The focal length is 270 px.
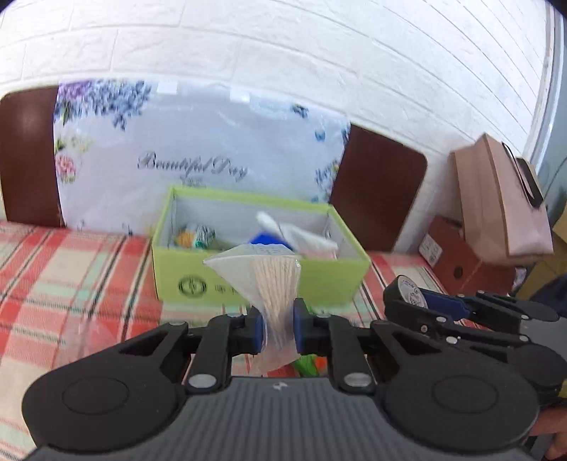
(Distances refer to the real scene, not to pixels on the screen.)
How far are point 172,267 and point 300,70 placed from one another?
1.122 feet

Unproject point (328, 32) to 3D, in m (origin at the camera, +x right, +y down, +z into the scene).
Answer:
(0.078, -0.333, 0.319)

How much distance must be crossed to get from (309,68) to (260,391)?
0.431m

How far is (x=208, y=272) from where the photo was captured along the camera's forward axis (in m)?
0.296

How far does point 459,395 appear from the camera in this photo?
0.147 ft

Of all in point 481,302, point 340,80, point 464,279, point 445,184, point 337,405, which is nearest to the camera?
point 337,405

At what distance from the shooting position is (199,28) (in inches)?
11.01

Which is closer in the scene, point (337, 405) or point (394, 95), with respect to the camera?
point (337, 405)

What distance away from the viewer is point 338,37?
327 millimetres

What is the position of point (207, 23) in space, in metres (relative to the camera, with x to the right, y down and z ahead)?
(-0.105, -0.317, 0.277)

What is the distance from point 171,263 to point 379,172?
39.2cm

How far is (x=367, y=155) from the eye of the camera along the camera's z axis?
17.21 inches

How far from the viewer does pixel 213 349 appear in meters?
0.077

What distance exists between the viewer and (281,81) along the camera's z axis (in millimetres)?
356

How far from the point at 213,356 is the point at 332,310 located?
0.330m

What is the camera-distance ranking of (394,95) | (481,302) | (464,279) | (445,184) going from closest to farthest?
(481,302)
(394,95)
(464,279)
(445,184)

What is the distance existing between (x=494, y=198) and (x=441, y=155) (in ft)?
0.555

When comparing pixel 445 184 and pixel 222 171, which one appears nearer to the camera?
pixel 222 171

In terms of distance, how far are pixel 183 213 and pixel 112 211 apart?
0.425 feet

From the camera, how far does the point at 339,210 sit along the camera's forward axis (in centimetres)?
48.7

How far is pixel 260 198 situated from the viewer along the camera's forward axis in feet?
1.396

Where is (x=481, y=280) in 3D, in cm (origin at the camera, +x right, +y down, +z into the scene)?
(42.4, 8.5, 43.0)

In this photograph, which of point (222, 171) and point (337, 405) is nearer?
point (337, 405)
